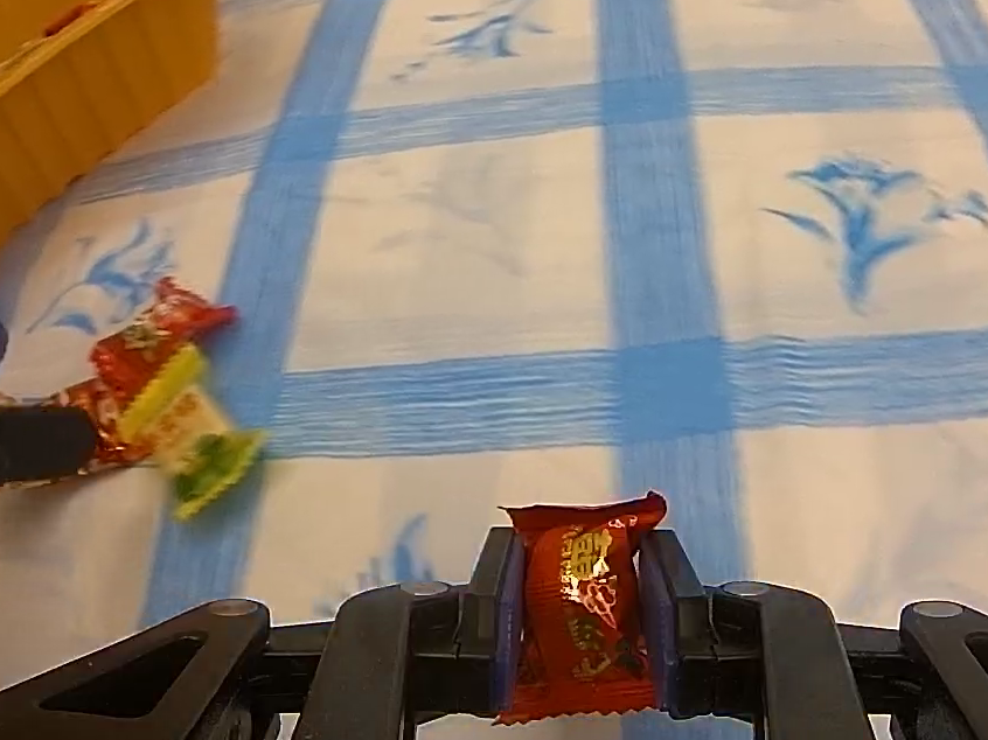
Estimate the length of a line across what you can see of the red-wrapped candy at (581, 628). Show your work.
Physical span ≈ 3.3 cm
Edges: (578, 713), (586, 507)
Span in the image = √((586 − 578)² + (713 − 507)²) = 206 px
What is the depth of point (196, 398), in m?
0.213
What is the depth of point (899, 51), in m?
0.282
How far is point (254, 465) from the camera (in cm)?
21.4
